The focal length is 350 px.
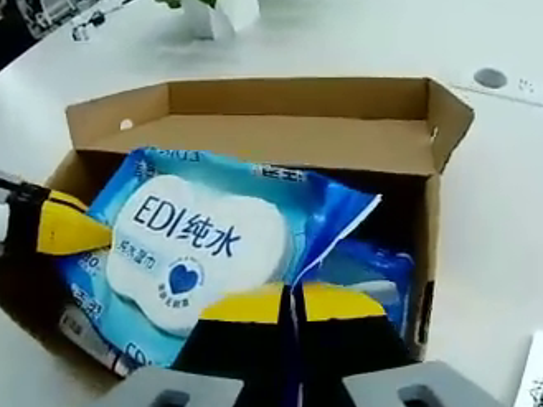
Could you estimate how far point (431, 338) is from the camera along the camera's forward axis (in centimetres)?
19.6

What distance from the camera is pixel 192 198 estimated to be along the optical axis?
0.162 m

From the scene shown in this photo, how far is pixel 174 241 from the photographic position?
15.2cm

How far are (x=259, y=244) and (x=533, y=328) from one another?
0.629 feet

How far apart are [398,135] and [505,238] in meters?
0.116

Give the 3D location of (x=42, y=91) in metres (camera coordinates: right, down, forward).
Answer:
(-0.568, -0.240, 0.686)

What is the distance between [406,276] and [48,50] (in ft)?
4.376

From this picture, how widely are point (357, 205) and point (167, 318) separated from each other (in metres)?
0.087

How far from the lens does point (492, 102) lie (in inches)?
11.92

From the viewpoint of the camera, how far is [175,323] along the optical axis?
13.1cm

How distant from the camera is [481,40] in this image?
1.241ft

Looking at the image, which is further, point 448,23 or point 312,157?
point 448,23

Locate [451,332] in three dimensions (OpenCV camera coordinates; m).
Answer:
(0.112, 0.089, 0.194)

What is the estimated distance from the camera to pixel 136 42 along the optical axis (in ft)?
2.293

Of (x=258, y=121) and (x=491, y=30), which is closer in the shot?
(x=258, y=121)

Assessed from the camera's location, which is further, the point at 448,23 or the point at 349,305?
the point at 448,23

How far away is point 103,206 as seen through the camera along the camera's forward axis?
0.630ft

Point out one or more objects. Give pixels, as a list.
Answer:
- box (309, 129)
